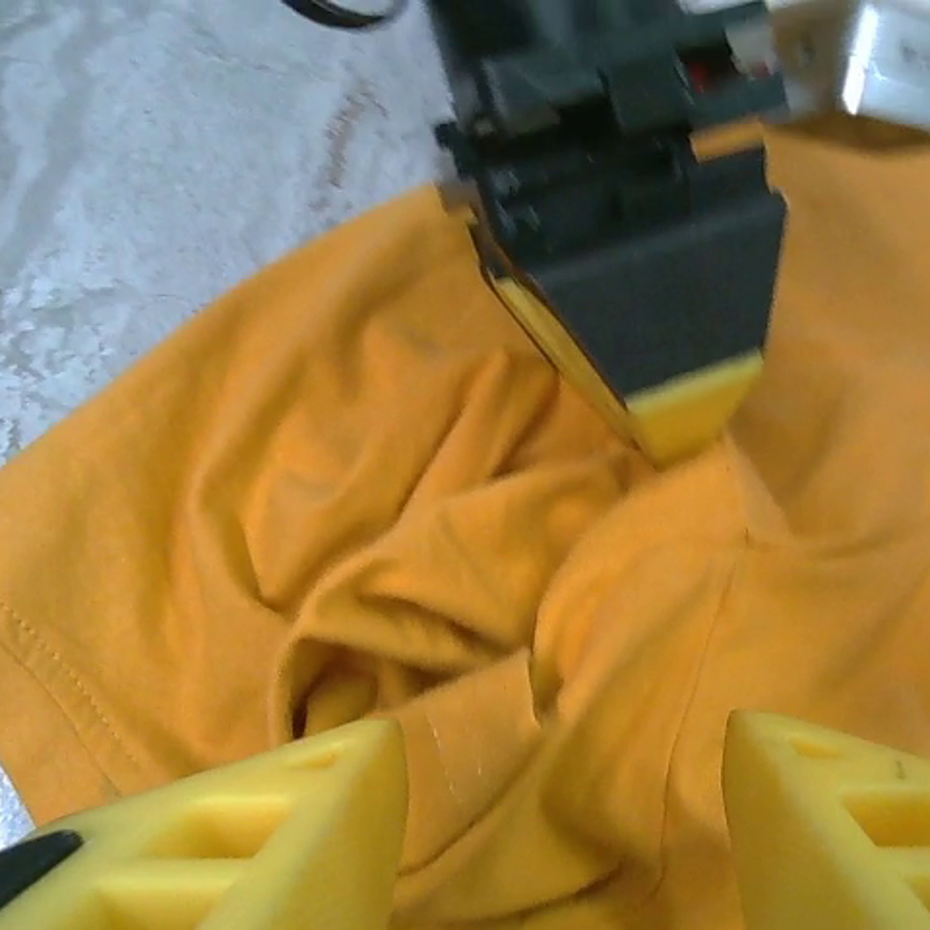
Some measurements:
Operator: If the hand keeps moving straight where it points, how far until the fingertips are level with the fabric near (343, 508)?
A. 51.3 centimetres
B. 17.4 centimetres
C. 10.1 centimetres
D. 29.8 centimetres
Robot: C. 10.1 centimetres
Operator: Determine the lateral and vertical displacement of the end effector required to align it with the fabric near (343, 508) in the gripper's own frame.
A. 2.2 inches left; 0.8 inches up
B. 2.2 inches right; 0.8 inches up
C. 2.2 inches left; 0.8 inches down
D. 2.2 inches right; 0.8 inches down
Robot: C. 2.2 inches left; 0.8 inches down
